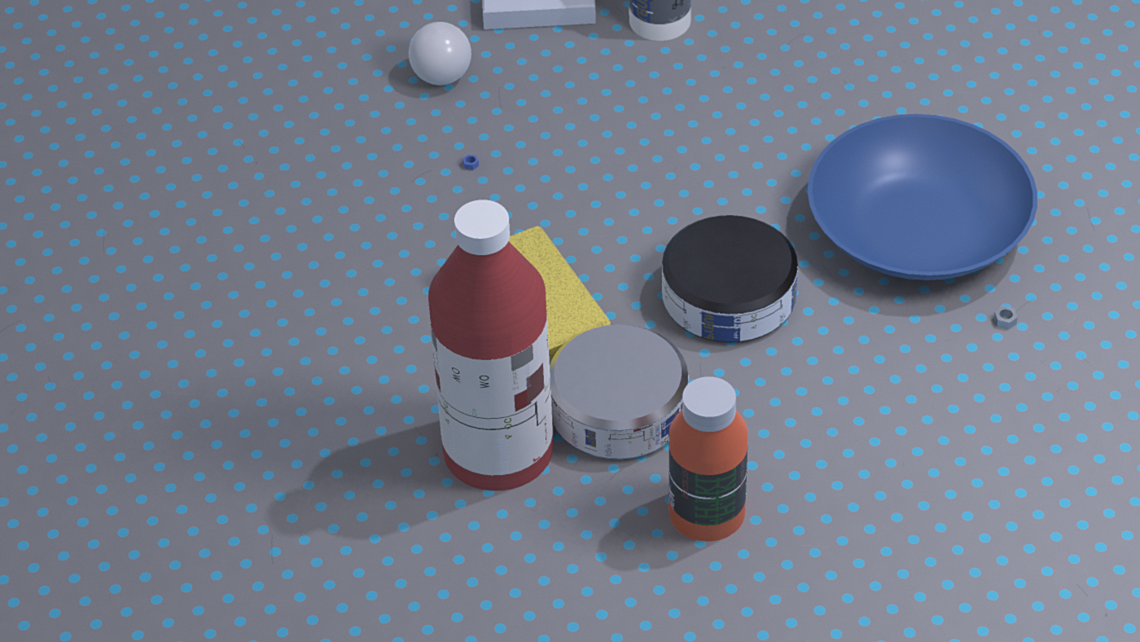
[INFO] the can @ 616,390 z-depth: 1.6 m
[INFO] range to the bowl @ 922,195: 1.8 m
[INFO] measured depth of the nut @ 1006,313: 1.7 m
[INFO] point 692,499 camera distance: 1.5 m
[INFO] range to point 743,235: 1.7 m
